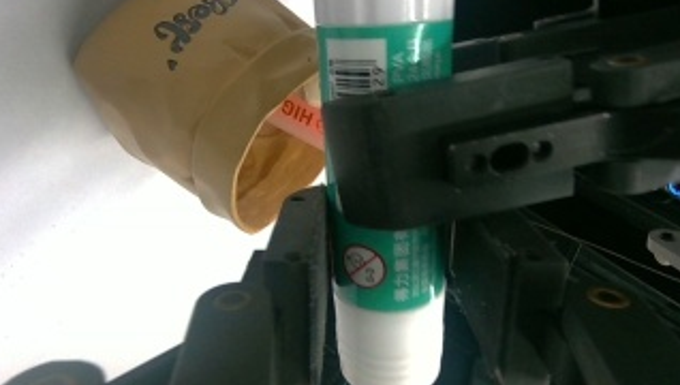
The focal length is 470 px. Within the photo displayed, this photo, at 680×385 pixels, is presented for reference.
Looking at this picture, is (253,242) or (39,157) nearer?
(39,157)

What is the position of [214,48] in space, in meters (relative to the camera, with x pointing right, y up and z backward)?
(-0.040, 0.046, -0.149)

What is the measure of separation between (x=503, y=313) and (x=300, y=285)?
32 mm

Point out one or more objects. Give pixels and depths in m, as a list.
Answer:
- glue stick [383, 7]: 0.074 m
- bowl [187, 80]: 0.146 m

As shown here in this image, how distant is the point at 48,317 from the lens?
0.223 metres

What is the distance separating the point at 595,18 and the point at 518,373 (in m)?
0.092

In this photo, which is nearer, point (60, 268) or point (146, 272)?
point (60, 268)

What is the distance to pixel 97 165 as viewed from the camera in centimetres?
19.9

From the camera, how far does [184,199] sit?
0.272 meters

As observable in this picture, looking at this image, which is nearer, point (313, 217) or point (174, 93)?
point (313, 217)

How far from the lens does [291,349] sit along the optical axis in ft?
0.248

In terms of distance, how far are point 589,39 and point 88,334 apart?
0.274 meters

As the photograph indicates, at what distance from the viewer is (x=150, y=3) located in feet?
0.517

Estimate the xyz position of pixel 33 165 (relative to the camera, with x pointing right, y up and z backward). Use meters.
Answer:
(-0.112, 0.010, -0.172)

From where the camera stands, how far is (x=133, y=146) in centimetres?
17.2

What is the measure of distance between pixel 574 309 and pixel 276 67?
0.371 ft

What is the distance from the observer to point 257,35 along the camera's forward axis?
0.499 ft

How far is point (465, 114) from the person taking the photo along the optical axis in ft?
0.181
